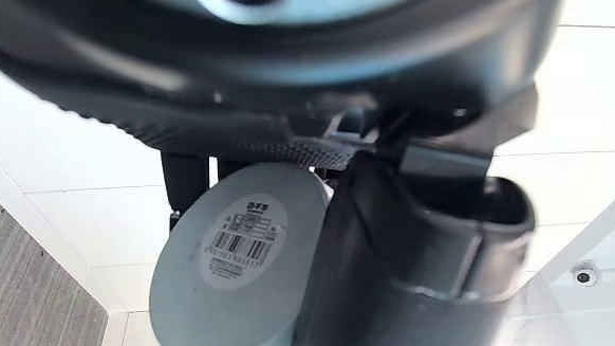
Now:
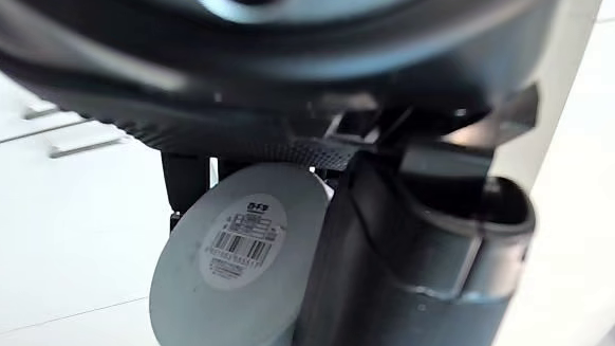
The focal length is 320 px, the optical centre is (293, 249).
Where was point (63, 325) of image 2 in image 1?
[80, 199]
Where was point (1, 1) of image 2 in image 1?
on the gripper
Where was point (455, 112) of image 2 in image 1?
on the gripper
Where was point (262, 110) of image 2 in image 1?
on the gripper
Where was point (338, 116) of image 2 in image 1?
on the gripper
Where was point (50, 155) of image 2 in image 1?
hidden
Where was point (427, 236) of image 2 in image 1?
on the gripper
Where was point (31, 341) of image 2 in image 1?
[52, 207]
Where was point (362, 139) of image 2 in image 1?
on the gripper
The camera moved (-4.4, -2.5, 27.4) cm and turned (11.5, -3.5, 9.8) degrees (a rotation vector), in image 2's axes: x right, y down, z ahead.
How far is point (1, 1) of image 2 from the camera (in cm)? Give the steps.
Match in image 1: it moves with the camera, so can't triangulate
Depth by eye ≈ 4.6 cm
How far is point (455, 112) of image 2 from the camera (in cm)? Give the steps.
Match in image 1: it moves with the camera, so can't triangulate
Depth by eye ≈ 5.7 cm
